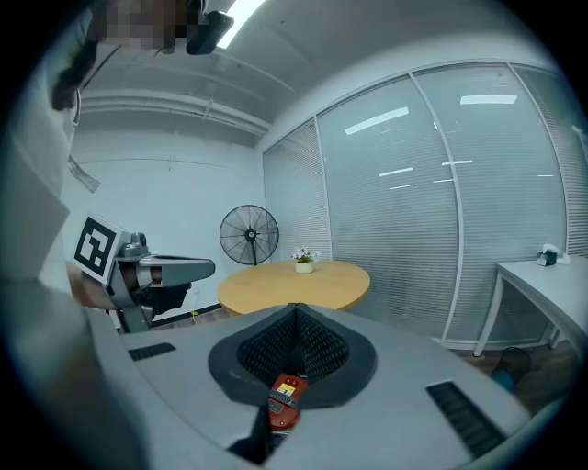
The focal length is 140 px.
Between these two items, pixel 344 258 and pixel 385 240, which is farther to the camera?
pixel 344 258

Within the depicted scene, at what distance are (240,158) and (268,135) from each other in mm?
603

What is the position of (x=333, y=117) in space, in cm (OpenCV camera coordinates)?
(38.5, -125.8, 118.8)

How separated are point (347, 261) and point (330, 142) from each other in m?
1.219

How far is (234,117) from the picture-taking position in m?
1.560

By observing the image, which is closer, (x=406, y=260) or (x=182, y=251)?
(x=406, y=260)

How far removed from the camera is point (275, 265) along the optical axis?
125.6 centimetres

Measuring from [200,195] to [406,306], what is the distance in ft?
8.632

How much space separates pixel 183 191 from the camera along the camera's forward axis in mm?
1494

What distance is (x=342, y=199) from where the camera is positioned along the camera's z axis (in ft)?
4.091

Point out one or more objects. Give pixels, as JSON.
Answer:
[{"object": "red vacuum", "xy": [285, 402]}]

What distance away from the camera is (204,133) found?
5.335ft

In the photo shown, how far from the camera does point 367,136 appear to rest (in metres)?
0.992

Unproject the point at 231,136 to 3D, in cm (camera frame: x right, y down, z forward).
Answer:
(-111.9, -168.8, 191.9)

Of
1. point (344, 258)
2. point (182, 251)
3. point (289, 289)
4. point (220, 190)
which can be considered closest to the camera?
point (289, 289)

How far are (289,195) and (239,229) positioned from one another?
79.2 centimetres

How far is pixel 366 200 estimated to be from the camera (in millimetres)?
1093

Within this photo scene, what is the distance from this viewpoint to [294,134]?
158.4 centimetres
